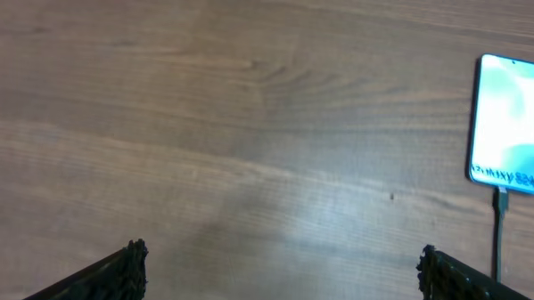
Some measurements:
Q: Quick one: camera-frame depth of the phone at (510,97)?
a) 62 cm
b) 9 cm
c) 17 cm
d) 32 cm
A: d) 32 cm
